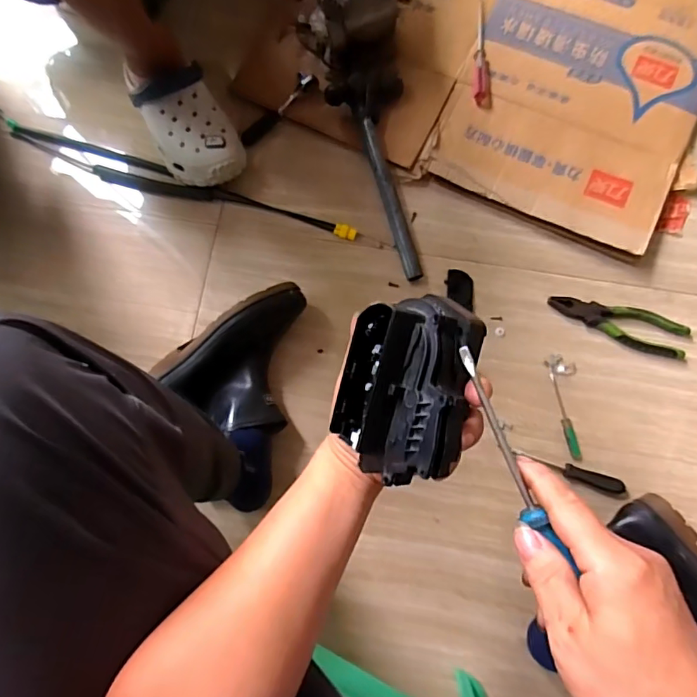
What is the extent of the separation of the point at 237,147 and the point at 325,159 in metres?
0.14

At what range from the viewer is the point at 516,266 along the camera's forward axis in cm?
78.0

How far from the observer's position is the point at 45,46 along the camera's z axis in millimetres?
1047

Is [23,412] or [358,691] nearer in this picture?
[23,412]

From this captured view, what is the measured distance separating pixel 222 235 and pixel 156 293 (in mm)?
136

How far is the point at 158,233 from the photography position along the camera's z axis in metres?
0.79

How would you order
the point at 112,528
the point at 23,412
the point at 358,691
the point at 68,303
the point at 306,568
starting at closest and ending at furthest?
the point at 23,412
the point at 112,528
the point at 306,568
the point at 358,691
the point at 68,303

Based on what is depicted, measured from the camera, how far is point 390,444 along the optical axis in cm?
33.8

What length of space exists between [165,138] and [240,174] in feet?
0.40

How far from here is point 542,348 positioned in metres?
0.74

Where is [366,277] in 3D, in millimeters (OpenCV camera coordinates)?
(28, -110, 775)

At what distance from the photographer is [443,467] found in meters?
0.32

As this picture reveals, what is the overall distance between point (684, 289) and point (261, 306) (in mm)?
627

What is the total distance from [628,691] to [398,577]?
0.50 m

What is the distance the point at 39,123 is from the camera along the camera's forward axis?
2.877 feet

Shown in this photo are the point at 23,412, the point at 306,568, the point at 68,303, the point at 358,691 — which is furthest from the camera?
the point at 68,303

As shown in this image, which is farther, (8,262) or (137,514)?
(8,262)

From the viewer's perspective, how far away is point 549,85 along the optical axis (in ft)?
2.63

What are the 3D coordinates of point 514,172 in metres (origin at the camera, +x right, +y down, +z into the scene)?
(0.256, -0.272, 0.777)

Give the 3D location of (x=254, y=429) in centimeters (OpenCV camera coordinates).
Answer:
(-12.4, 10.8, 66.5)

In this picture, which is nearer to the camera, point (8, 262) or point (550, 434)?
point (550, 434)

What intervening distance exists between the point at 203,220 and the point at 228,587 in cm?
60.7

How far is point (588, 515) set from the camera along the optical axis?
0.27 meters
